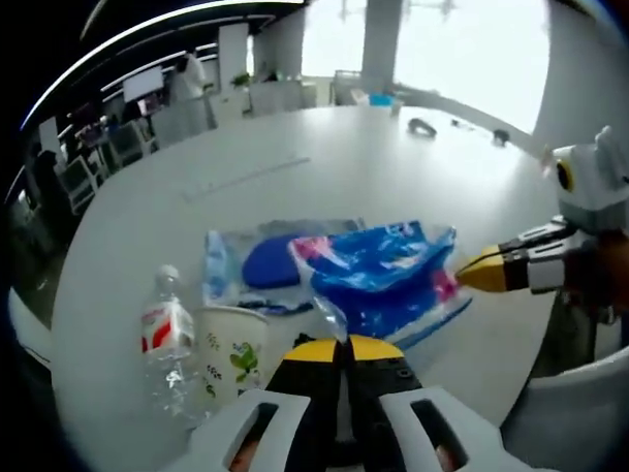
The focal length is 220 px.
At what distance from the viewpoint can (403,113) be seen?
3.439 feet

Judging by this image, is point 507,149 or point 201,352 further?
point 507,149

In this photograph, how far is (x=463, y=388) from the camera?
138 millimetres

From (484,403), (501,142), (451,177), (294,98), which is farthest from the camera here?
(294,98)

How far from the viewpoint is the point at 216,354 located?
0.417ft

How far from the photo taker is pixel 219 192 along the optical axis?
1.313ft

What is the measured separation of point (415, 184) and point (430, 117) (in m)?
1.015

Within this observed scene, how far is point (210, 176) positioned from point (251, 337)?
0.428 meters

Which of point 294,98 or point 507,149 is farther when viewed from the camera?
point 294,98

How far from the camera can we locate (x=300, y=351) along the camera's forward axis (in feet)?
0.301

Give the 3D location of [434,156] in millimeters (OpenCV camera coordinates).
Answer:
(344, -238, 543)

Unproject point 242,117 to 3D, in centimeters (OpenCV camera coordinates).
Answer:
(-106.4, -168.3, 268.1)

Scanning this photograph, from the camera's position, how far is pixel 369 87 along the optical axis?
1582 millimetres

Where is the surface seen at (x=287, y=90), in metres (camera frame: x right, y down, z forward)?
(-0.222, -1.059, 1.340)

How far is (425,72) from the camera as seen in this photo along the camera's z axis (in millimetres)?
1705

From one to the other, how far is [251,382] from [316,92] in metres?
3.650

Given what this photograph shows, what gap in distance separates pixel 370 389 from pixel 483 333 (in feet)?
0.714

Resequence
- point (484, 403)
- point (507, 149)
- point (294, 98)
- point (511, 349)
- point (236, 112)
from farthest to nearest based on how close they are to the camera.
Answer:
point (236, 112) → point (294, 98) → point (507, 149) → point (511, 349) → point (484, 403)

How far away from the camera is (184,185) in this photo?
44.1 centimetres

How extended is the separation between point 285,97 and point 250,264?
152.2 centimetres

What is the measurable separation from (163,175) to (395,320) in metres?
0.662

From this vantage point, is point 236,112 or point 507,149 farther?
point 236,112

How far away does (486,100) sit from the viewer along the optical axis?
4.321 ft
